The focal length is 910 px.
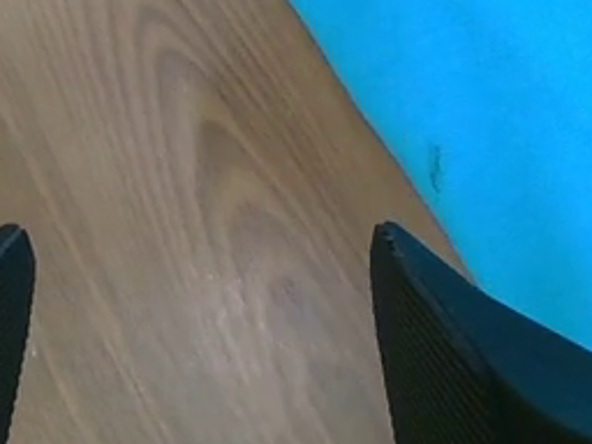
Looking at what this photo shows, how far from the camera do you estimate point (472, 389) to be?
8.7cm

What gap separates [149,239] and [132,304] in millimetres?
18

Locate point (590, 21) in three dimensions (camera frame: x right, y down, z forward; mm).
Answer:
(66, -45, 204)

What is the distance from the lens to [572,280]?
21.9cm

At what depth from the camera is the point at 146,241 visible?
0.739 feet

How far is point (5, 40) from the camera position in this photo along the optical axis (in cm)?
21.5

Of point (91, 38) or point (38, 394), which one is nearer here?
point (91, 38)

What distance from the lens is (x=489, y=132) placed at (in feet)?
0.69

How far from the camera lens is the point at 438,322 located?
4.04 inches

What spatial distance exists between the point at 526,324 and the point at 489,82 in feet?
0.38

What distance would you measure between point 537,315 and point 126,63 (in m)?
0.12

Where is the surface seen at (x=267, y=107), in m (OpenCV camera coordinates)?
(-0.007, -0.027, 0.215)

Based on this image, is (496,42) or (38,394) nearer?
(496,42)

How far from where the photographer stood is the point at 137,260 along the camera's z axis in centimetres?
22.7

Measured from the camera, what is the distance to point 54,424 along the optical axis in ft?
0.79

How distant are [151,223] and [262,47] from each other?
0.05m

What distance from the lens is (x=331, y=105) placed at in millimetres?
213

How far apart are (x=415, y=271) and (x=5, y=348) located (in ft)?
0.19

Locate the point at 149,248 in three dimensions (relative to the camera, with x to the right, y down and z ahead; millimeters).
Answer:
(-37, 6, 226)
